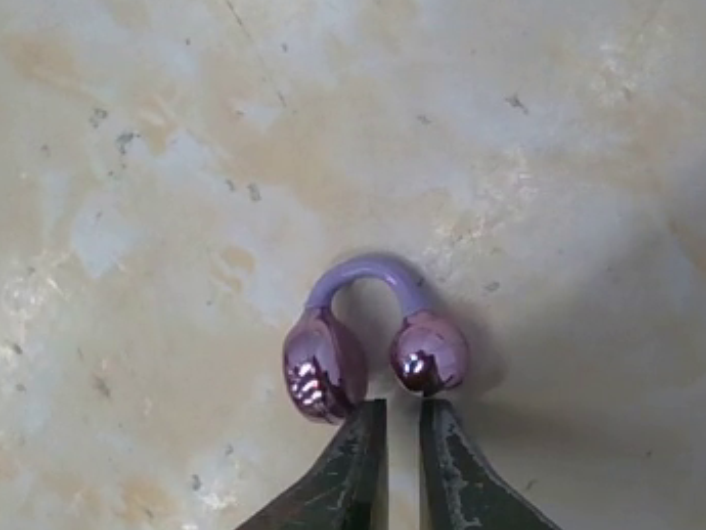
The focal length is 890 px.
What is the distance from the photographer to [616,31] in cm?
12.5

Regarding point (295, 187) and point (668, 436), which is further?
point (295, 187)

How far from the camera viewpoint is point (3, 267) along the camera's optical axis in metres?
0.188

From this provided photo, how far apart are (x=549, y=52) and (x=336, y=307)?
0.056 metres

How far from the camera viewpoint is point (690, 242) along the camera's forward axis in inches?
4.98

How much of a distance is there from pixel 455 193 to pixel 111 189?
68mm

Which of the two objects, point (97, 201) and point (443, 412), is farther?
point (97, 201)

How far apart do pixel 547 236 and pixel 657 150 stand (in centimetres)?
2.1

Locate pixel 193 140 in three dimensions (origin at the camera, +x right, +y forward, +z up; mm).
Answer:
(-28, 161, 22)

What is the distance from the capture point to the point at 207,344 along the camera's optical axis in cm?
16.9

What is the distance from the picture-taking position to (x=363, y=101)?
14.5cm

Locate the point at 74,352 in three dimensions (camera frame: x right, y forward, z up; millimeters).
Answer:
(-56, 184, -18)

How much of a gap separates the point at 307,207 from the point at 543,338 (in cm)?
4.6

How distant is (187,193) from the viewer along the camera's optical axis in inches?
6.44

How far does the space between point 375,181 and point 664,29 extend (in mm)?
51

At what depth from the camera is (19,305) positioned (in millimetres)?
188

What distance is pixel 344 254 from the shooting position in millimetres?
152

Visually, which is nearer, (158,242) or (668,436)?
(668,436)

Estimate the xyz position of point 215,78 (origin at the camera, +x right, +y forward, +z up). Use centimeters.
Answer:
(-2.3, 15.6, 3.2)

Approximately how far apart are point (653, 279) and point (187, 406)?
92 millimetres

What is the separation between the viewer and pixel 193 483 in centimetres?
17.8
